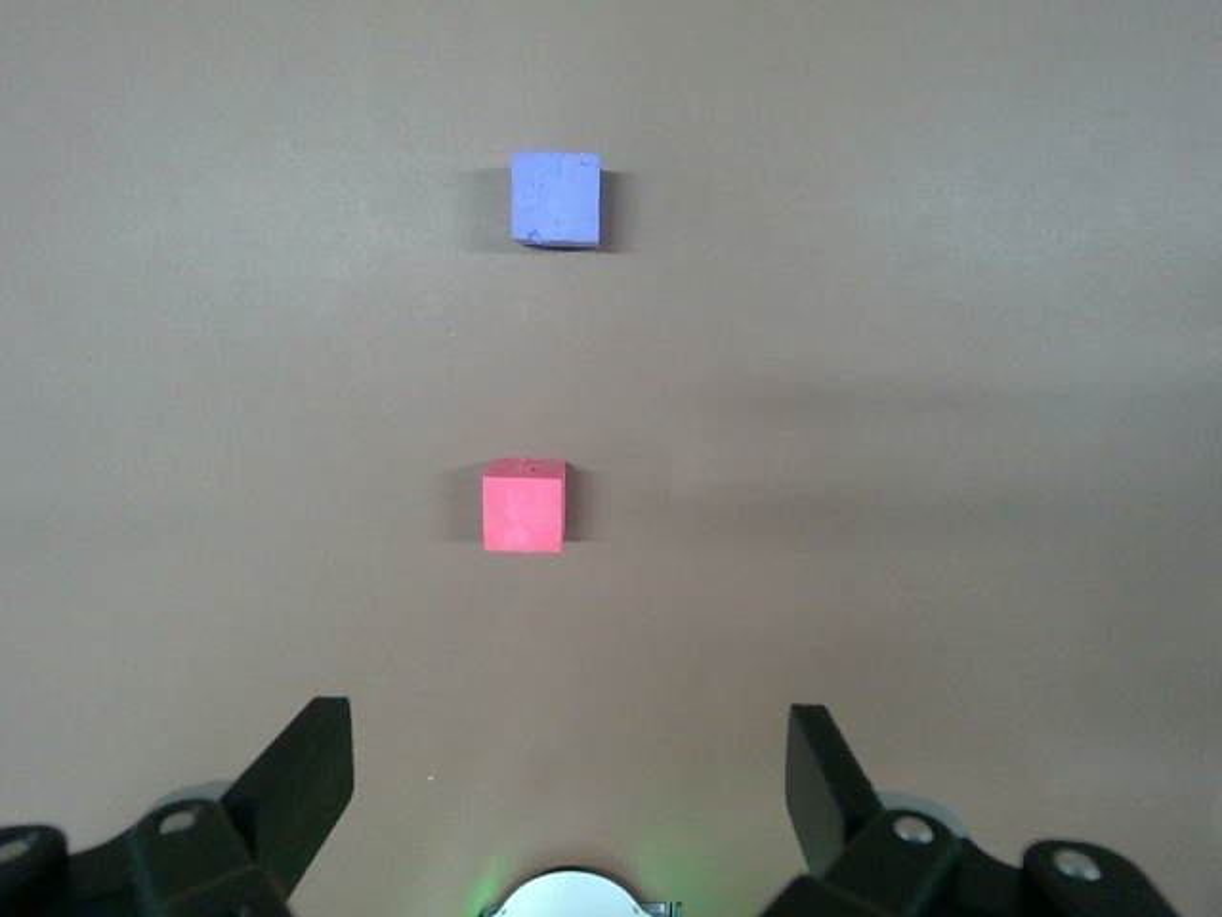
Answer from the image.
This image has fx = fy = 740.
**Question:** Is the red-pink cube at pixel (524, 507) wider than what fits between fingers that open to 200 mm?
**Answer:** No.

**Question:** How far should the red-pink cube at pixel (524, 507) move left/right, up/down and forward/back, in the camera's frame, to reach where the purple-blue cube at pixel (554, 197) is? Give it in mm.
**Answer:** 27 mm to the right, 218 mm up, 50 mm back.

